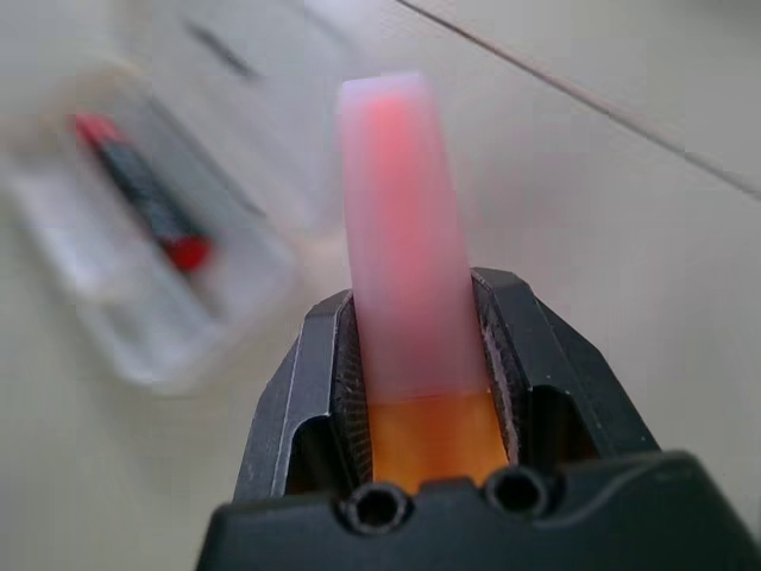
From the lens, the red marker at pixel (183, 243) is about 8 inches away.
